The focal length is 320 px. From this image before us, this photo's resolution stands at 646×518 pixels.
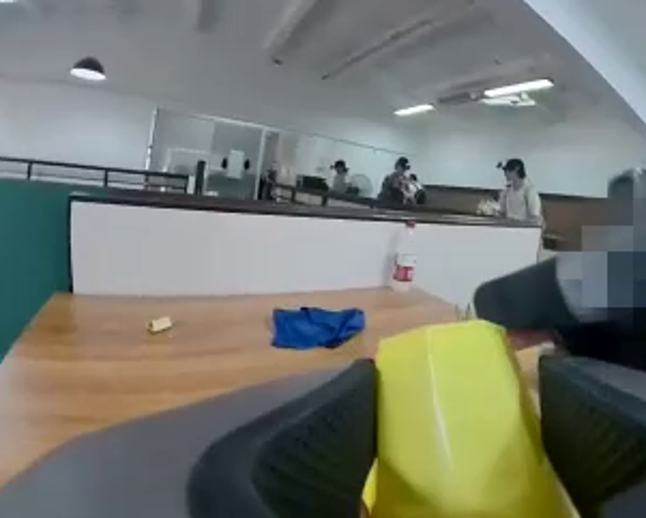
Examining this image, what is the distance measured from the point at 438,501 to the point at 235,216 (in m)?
0.820

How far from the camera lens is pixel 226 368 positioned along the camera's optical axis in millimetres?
552

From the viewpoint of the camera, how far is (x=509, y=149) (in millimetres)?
4577

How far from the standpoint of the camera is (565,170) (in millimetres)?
3816

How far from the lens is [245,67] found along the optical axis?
5129mm

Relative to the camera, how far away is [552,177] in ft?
13.174

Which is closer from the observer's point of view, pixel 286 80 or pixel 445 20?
pixel 445 20

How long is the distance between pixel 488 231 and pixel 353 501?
1.283 metres

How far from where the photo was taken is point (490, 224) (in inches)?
46.36

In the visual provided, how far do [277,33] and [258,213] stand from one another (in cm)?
486.9

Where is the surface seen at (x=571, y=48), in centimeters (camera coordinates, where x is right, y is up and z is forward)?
(138.8, 126.5, 126.4)

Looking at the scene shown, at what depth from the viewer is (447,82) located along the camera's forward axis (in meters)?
4.602

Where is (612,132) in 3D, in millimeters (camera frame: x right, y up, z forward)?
(3974, 1758, 3070)

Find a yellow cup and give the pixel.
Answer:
[466,510]

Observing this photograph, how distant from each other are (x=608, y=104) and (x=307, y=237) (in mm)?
2790

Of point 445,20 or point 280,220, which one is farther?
point 445,20

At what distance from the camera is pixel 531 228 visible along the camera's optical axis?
51.11 inches

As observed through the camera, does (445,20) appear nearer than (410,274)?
No
